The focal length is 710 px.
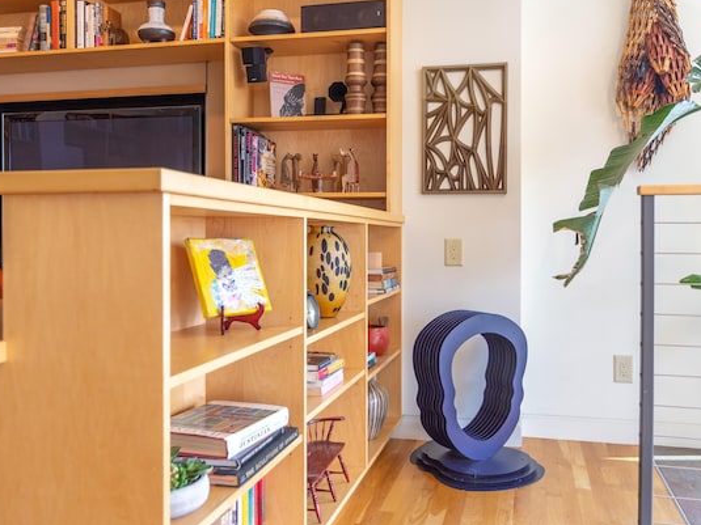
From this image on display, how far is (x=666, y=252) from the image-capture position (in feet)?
10.1

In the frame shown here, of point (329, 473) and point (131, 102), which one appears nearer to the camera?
point (329, 473)

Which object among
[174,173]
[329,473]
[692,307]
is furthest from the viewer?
[692,307]

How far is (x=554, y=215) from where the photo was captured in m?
3.16

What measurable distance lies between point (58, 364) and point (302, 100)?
7.54ft

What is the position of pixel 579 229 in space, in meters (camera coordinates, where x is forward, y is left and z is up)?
(2.06, -0.66, 0.09)

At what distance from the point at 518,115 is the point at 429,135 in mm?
385

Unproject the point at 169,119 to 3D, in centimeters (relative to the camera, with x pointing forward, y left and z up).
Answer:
(350, 89, 70)

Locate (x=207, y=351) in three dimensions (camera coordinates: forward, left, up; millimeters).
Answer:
(1349, 272, -169)

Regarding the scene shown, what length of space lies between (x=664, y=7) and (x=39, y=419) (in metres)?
2.84

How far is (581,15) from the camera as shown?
10.3 feet

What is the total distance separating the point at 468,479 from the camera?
2.57 m

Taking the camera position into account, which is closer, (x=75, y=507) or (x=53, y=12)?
(x=75, y=507)

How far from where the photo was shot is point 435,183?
312 cm

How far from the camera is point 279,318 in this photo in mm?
1743

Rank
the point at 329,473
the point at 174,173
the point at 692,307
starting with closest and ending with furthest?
1. the point at 174,173
2. the point at 329,473
3. the point at 692,307

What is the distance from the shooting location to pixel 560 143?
10.3 feet

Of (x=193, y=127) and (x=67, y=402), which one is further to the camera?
(x=193, y=127)

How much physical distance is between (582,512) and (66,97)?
9.82 feet

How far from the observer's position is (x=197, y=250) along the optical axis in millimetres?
1475

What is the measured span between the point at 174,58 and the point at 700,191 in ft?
7.75

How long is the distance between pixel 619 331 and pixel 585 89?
1070mm

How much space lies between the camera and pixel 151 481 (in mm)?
1053
